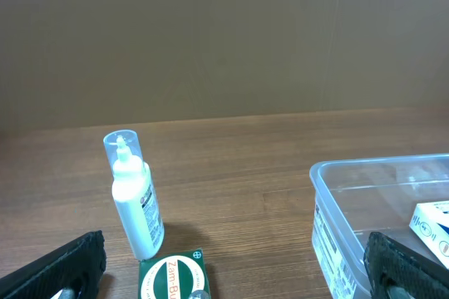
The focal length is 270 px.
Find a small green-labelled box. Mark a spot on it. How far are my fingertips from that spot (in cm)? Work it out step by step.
Where the fingertips would meet: pixel (234, 245), depth ~ 9.5 cm
Small green-labelled box: pixel (174, 279), depth ~ 24.1 cm
Forward = object depth - fingertip depth = 24.1 - 9.5 = 14.6 cm
Right of the fingertips ~ -5.6 cm
Down from the fingertips ~ 8.2 cm
Total distance = sqrt(forward**2 + right**2 + down**2) = sqrt(14.6**2 + (-5.6)**2 + 8.2**2) = 17.7 cm
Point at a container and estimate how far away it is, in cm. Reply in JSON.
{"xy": [372, 190], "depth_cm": 29.0}
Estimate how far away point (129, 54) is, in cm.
52.9
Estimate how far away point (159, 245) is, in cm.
29.9
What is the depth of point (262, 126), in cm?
57.6
